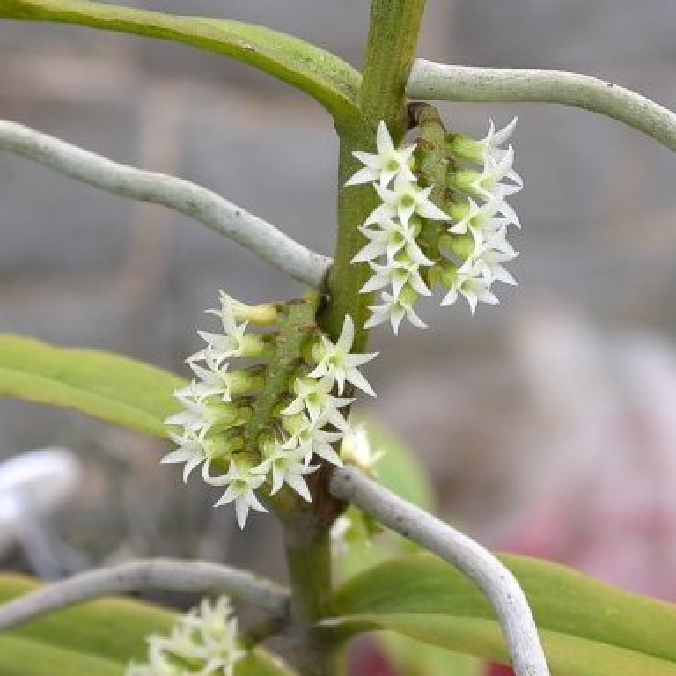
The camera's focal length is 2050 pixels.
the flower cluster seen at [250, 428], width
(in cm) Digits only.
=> 2.7
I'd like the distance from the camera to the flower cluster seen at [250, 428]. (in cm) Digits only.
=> 30.3
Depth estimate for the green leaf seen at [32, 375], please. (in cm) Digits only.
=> 35.0
